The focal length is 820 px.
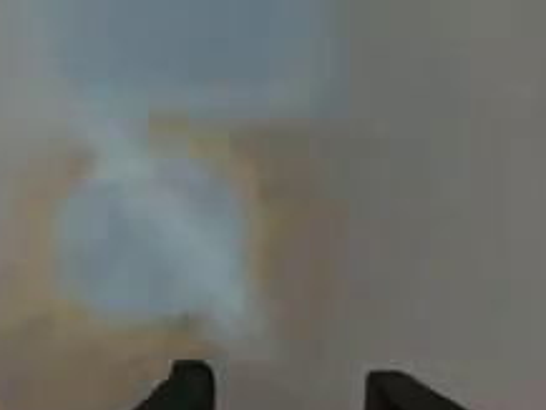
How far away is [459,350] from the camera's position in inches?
7.32

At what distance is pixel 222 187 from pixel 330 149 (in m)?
0.028

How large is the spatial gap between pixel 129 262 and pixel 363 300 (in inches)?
2.14

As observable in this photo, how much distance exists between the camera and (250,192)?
0.195 meters

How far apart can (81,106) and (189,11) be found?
0.038 m

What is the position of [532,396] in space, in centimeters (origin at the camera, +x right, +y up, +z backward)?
(5.7, -4.2, -18.3)

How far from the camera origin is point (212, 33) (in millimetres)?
211

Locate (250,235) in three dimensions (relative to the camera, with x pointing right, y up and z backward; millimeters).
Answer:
(-6, -7, -191)

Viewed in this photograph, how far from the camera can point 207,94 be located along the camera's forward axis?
0.204 m

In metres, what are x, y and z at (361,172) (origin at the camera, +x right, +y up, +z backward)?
(0.021, 0.008, -0.200)

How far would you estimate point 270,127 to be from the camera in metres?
0.202

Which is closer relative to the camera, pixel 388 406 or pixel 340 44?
pixel 388 406

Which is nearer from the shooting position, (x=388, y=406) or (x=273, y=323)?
(x=388, y=406)

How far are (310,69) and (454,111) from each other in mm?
37

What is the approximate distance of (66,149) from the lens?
0.196 m

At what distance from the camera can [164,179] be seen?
195 mm

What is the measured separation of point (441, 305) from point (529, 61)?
70 millimetres

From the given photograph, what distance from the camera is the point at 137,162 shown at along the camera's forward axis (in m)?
0.196

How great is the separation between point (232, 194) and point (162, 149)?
0.82 inches

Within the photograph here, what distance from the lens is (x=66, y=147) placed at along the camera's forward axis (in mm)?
196

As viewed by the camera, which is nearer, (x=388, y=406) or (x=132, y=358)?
(x=388, y=406)
